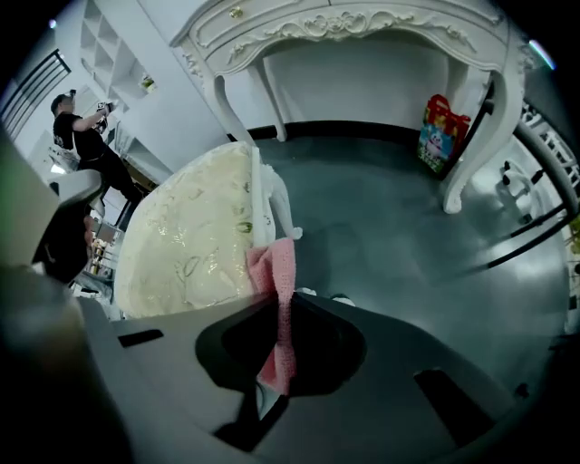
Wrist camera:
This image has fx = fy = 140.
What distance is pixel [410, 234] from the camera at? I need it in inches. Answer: 16.1 in
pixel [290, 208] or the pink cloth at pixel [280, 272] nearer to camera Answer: The pink cloth at pixel [280, 272]
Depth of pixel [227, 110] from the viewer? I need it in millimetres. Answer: 423 mm
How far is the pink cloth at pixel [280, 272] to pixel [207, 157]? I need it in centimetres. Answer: 19.3 cm
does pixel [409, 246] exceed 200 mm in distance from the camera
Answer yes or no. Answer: Yes
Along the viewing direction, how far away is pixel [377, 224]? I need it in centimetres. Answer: 46.9 cm
